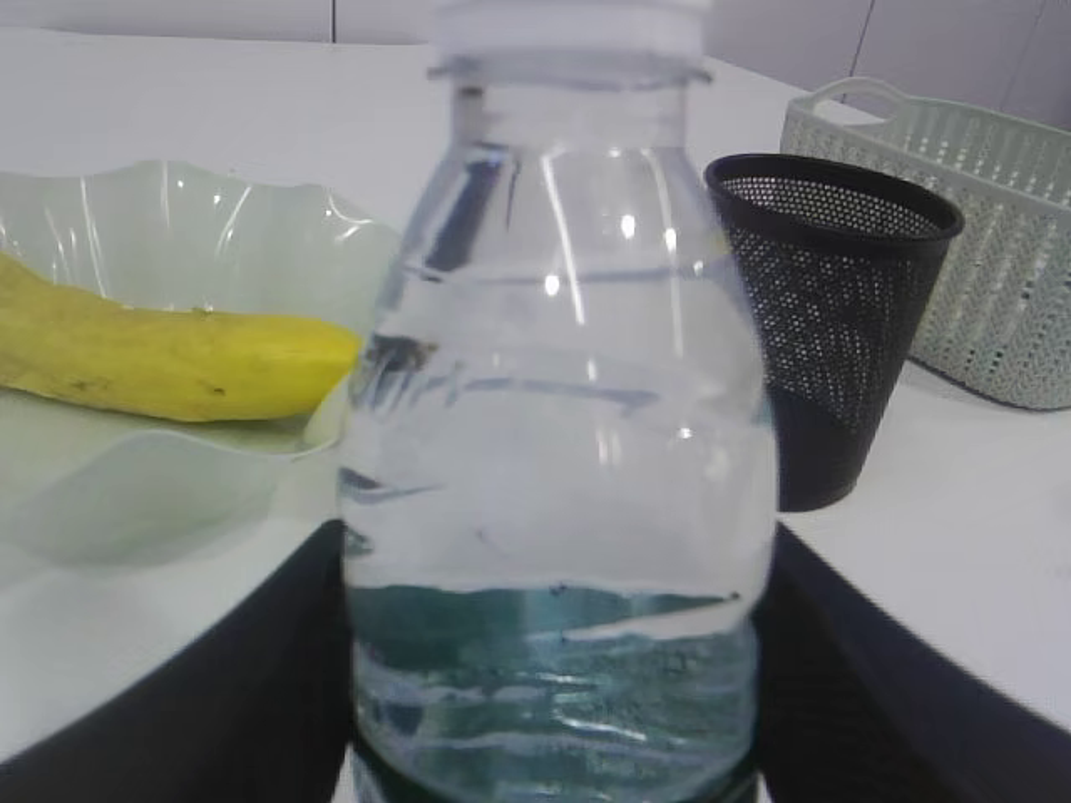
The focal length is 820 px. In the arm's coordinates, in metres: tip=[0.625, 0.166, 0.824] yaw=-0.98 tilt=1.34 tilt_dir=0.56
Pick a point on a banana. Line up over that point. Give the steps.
Banana: pixel (76, 347)
Spot straight below the gripper: below the image
Gap right in the image ≈ -0.147 m
Gap up in the image ≈ 0.150 m
Image right, in the arm's axes = (cos(yaw), sin(yaw)) = (cos(-0.98), sin(-0.98)) = (0.557, -0.830)
Image up, in the arm's axes = (-sin(yaw), cos(yaw)) = (0.830, 0.557)
Move = gap right × image right + gap up × image up = -0.147 × (0.557, -0.830) + 0.150 × (0.830, 0.557) = (0.043, 0.206) m
New position = tip + move = (0.625, 0.166) + (0.043, 0.206) = (0.668, 0.372) m
Length of the move = √(0.043² + 0.206²) = 0.210 m
Lined up before moving (within 0.02 m)? 0.210 ≥ 0.02, so no
